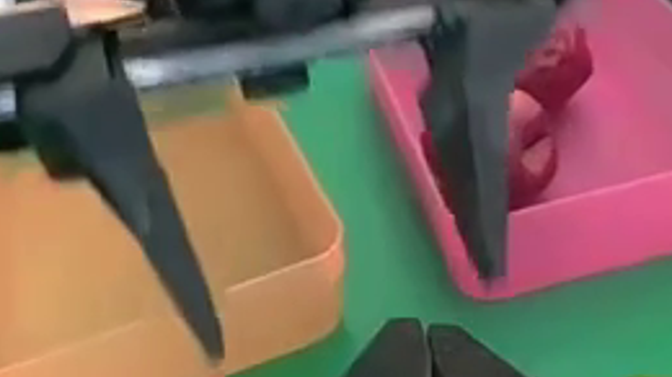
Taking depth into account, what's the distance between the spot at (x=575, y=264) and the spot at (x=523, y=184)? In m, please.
Roughly 0.066 m.
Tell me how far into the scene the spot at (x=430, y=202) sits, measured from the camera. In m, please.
Roughly 0.452 m.
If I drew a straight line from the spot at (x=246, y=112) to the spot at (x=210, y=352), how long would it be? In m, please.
Roughly 0.368 m.
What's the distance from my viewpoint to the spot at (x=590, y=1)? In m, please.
Roughly 0.611 m.
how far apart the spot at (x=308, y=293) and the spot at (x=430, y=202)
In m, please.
Roughly 0.091 m.
